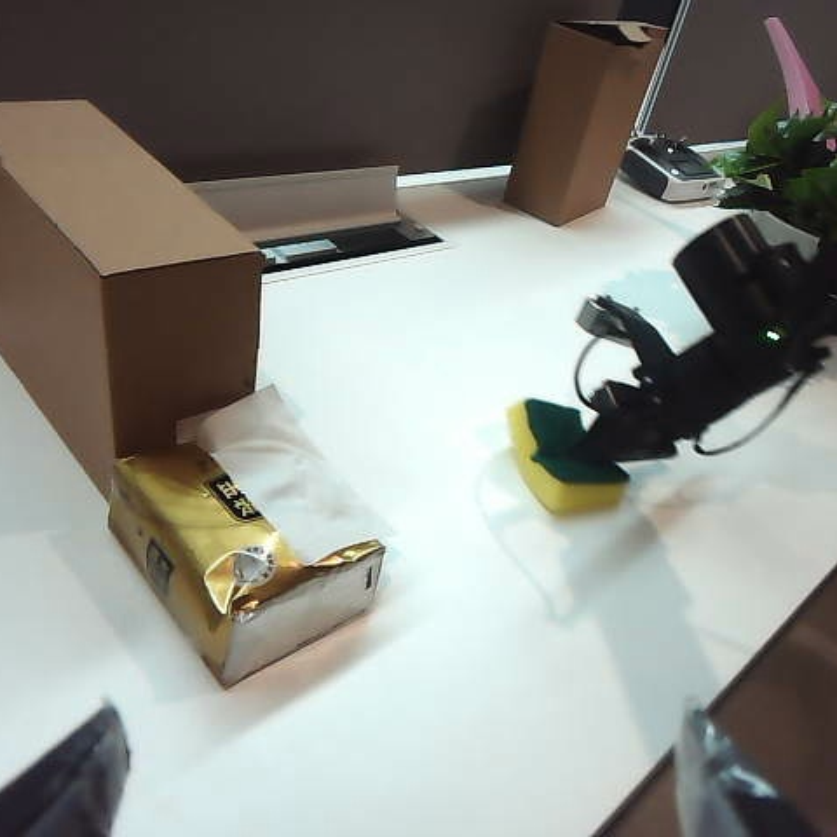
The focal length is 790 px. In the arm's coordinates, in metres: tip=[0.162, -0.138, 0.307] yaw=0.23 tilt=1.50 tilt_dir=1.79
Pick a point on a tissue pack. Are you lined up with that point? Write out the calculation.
Tissue pack: at (243, 558)
Going straight down, the gripper lands: below the image
Offset right in the image ≈ -0.080 m
Offset up in the image ≈ 0.250 m
Image right, in the arm's axes = (cos(yaw), sin(yaw)) = (cos(0.23), sin(0.23)) = (0.974, 0.228)
Image up, in the arm's axes = (-sin(yaw), cos(yaw)) = (-0.228, 0.974)
Move = offset right × image right + offset up × image up = -0.080 × (0.974, 0.228) + 0.250 × (-0.228, 0.974) = (-0.135, 0.225) m
Goal = tip + move = (0.162, -0.138) + (-0.135, 0.225) = (0.027, 0.087) m
Length of the move = √((-0.135)² + 0.225²) = 0.262 m
Lined up (within 0.02 m)? 0.262 ≥ 0.02, so no
